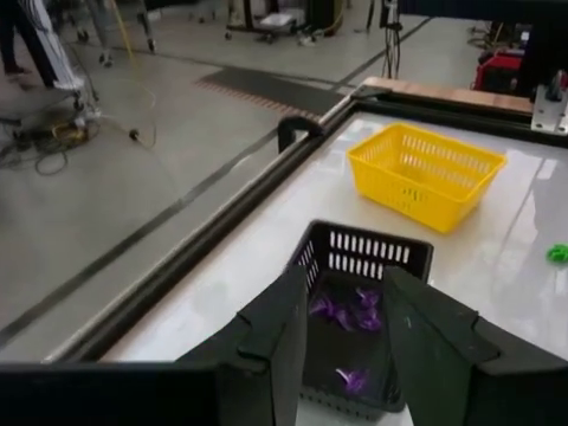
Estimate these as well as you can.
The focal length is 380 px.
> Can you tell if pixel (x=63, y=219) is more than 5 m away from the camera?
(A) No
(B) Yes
A
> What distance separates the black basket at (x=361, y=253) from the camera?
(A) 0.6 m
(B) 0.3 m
B
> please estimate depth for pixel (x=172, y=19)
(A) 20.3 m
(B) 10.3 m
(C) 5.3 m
C
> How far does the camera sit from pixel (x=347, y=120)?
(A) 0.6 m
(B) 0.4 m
A
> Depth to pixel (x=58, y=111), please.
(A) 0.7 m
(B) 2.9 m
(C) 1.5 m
B
